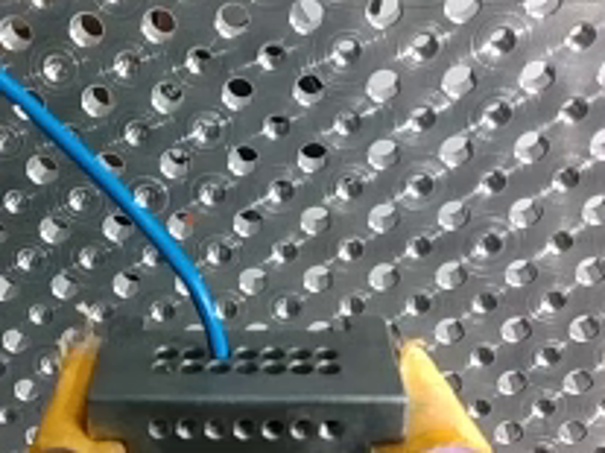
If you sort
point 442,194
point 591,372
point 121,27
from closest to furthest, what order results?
1. point 121,27
2. point 442,194
3. point 591,372

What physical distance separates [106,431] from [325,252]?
16.1 cm

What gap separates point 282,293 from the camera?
27.5 cm

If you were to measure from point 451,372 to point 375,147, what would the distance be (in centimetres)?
8.2

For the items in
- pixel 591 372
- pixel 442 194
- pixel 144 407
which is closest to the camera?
pixel 144 407

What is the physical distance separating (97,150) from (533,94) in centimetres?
12.3

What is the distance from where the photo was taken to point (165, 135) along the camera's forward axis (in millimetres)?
252

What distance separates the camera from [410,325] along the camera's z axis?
27.9cm

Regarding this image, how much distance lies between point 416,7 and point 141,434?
158mm

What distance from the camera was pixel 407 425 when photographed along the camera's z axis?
0.116m

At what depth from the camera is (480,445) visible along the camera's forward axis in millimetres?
116

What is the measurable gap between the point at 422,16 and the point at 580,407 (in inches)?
5.49

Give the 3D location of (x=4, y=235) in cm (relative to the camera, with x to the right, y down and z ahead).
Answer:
(-9.4, 0.3, 27.1)

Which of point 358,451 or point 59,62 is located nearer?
point 358,451

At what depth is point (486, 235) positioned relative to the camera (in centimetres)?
26.5

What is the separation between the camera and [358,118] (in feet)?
0.819

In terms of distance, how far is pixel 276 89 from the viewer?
0.246m

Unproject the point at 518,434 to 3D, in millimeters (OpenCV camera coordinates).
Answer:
(72, 69, 299)

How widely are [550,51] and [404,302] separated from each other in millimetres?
85

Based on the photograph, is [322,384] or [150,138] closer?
[322,384]

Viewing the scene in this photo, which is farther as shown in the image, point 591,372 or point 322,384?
point 591,372

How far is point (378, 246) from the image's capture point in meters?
0.267

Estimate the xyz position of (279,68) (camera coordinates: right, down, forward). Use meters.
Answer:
(-0.007, -0.043, 0.243)
